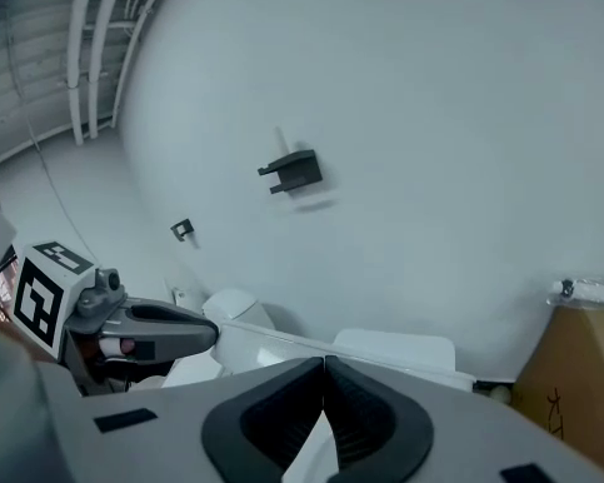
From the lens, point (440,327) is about 531 mm away.
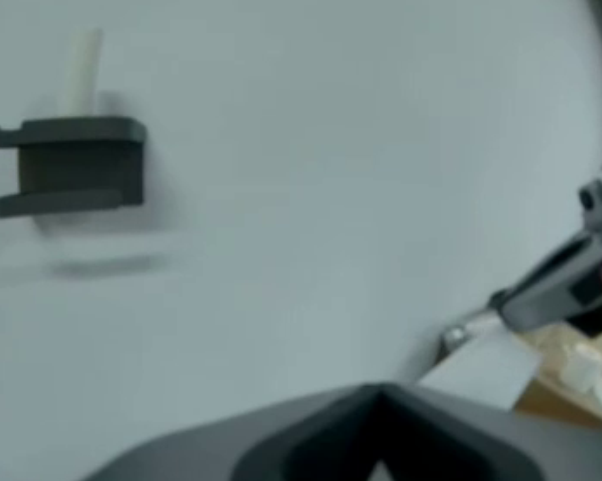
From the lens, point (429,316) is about 640 mm away.
